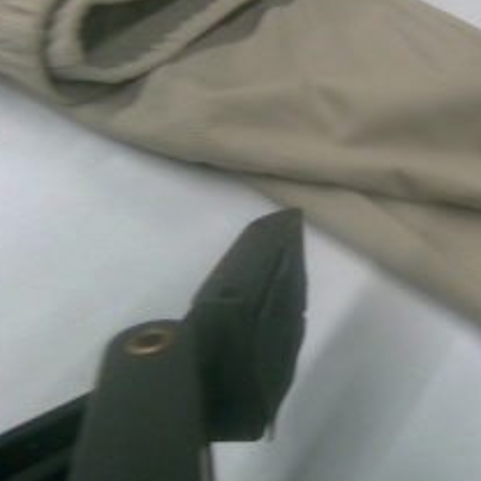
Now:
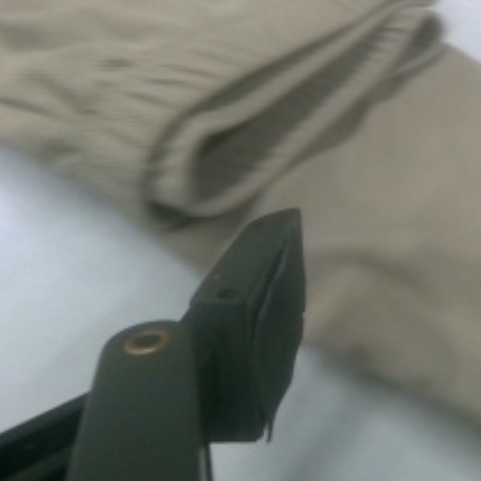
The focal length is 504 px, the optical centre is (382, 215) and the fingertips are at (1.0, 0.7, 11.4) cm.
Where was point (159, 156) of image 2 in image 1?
[51, 24]
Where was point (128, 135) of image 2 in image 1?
[22, 8]
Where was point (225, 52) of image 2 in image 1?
out of view
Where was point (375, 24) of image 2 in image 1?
out of view
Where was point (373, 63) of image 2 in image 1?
out of view
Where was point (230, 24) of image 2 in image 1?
out of view
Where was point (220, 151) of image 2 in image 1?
[120, 38]
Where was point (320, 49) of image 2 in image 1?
out of view
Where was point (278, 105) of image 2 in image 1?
out of view
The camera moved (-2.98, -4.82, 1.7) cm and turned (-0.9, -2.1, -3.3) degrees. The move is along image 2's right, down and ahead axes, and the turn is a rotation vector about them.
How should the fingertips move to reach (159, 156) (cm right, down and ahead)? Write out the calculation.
Same point in image 1: (51, 24)
Lens distortion: small
With the camera's turn undone = (51, 24) rotated by (0.9, 2.1, 3.3) degrees = (86, 1)
Disparity in y = 1 − 156 = -155 px
Pixels from centre = 1 − 215 = -214 px
Depth = (focal length × move down − pixels from centre × move ahead) / disparity = (504 × (-4.82) − (-214) × 1.7) / (-155) = (-2429.28 − (-363.8)) / (-155) = -2065.48 / (-155) = 13.3 cm
Right of the camera = (x − centre x) × depth / focal length = (159 − 382) × 13.3 / 504 = -5.9 cm
Down from the camera = (y − centre y) × depth / focal length = (156 − 215) × 13.3 / 504 = -1.6 cm
From the fingertips = (right, down, depth) − fingertips = (-5.9, -1.6, 13.3) − (1.0, 0.7, 11.4) = (-6.9, -2.3, 1.9) cm
Is that point where the fingertips would close? no
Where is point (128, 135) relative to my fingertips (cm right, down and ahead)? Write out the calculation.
Same point in image 1: (22, 8)
Lens distortion: small
With the camera's turn undone = (22, 8) rotated by (0.9, 2.1, 3.3) degrees = (59, -16)
Disparity in y = -16 − 135 = -151 px
Pixels from centre = -16 − 215 = -231 px
Depth = (focal length × move down − pixels from centre × move ahead) / disparity = (504 × (-4.82) − (-231) × 1.7) / (-151) = (-2429.28 − (-392.7)) / (-151) = -2036.58 / (-151) = 13.5 cm
Right of the camera = (x − centre x) × depth / focal length = (128 − 382) × 13.5 / 504 = -6.8 cm
Down from the camera = (y − centre y) × depth / focal length = (135 − 215) × 13.5 / 504 = -2.1 cm
From the fingertips = (right, down, depth) − fingertips = (-6.8, -2.1, 13.5) − (1.0, 0.7, 11.4) = (-7.8, -2.8, 2.1) cm
Is that point where the fingertips would close? no
